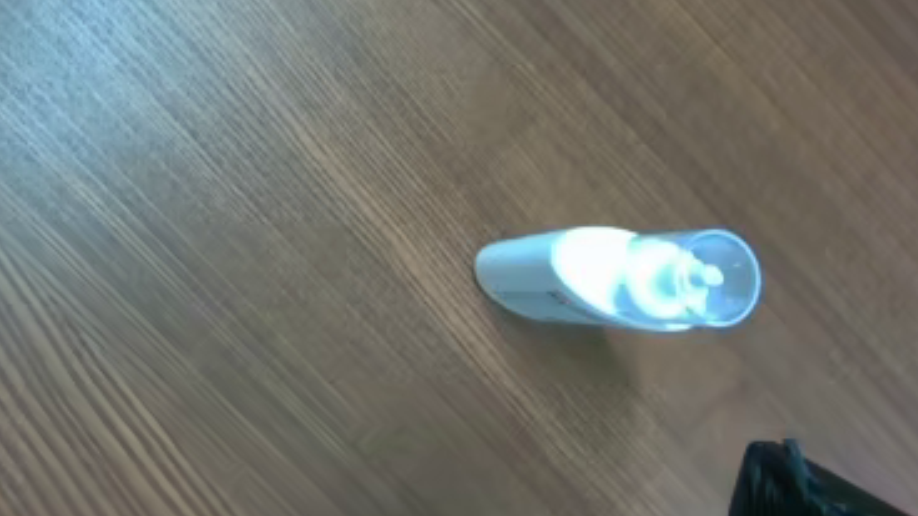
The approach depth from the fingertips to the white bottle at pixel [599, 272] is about 6.7 inches.
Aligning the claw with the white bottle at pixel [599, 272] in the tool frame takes 3.4 inches to the right and 3.0 inches down.
